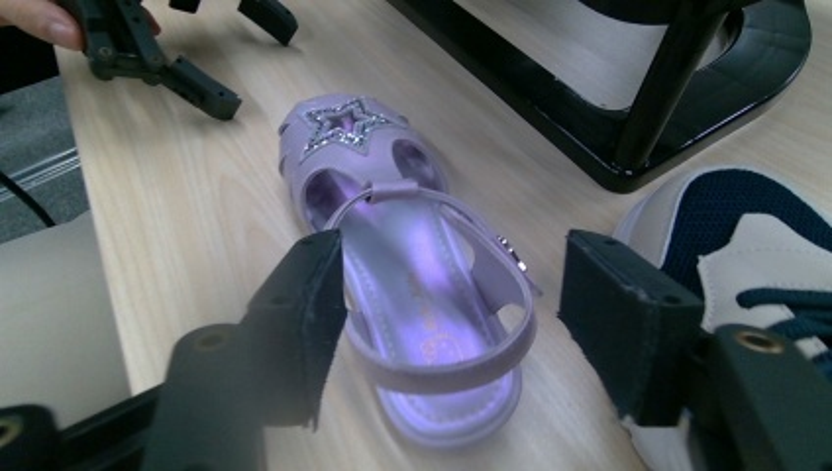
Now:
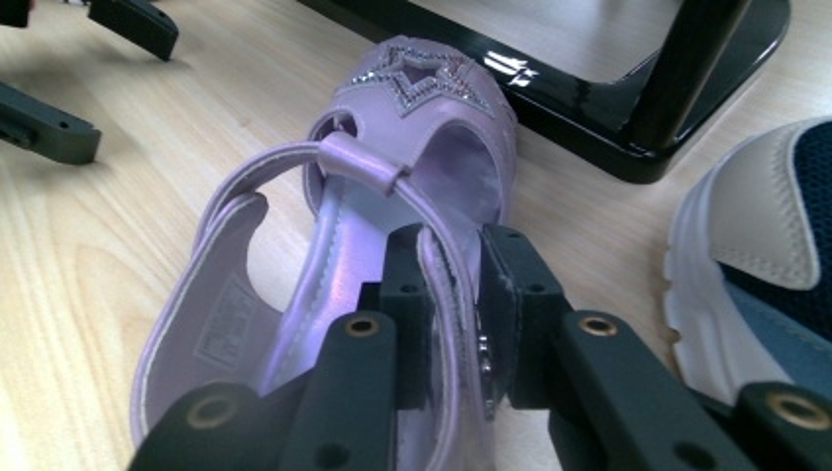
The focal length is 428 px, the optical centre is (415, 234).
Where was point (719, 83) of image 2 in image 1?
[704, 122]
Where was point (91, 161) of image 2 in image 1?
[231, 119]
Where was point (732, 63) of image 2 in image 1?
[724, 107]
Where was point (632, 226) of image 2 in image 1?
[598, 222]
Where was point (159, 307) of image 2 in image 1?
[269, 223]
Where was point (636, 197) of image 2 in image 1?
[610, 202]
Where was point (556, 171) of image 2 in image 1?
[555, 174]
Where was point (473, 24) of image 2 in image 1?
[527, 42]
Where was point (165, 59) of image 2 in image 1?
[285, 45]
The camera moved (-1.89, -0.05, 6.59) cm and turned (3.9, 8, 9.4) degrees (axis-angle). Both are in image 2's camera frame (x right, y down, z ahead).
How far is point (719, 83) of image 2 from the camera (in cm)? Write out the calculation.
In image 1: (704, 122)
Lens distortion: small
With the camera's turn undone = (704, 122) rotated by (-3.9, -8, -9.4) degrees = (603, 123)
Parallax in x = 603 - 719 = -116 px
Pixels from centre = 603 - 415 = 188 px
Depth = (focal length * move right - pixels from centre * move ahead) / parallax = (428 * (-1.89) - 188 * 6.59) / (-116) = (-808.92 - 1238.92) / (-116) = -2047.84 / (-116) = 17.7 cm
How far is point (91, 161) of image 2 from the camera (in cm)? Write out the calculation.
In image 1: (231, 119)
Lens distortion: small
With the camera's turn undone = (231, 119) rotated by (-3.9, -8, -9.4) degrees = (143, 180)
Parallax in x = 143 - 91 = 52 px
Pixels from centre = 143 - 415 = -272 px
Depth = (focal length * move right - pixels from centre * move ahead) / parallax = (428 * (-1.89) - (-272) * 6.59) / 52 = (-808.92 - (-1792.48)) / 52 = 983.56 / 52 = 18.9 cm
